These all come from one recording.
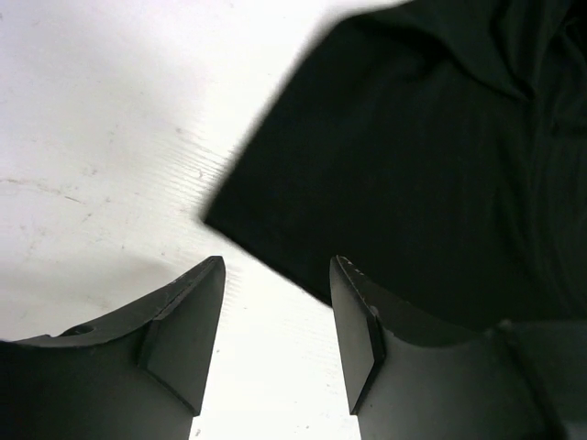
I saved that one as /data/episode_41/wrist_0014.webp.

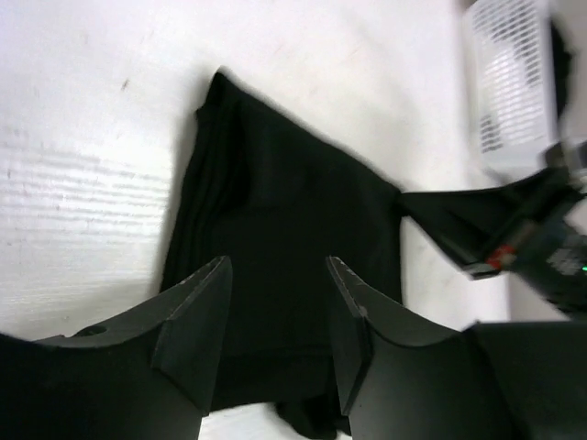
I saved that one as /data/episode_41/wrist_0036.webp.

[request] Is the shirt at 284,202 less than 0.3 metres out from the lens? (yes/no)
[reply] yes
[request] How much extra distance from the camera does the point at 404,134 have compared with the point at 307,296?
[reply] approximately 0.156 metres
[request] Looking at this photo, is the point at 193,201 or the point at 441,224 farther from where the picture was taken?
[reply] the point at 441,224
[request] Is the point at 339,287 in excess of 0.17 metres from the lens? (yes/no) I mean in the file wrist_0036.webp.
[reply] no
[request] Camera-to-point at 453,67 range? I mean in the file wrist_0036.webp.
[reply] approximately 0.528 metres
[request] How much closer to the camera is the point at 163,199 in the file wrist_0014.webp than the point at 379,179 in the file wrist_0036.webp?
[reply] 0.108 metres
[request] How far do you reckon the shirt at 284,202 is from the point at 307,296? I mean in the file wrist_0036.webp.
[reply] approximately 0.063 metres
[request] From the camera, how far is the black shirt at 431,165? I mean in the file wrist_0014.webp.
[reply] approximately 0.271 metres
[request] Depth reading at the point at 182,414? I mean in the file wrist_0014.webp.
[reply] approximately 0.095 metres
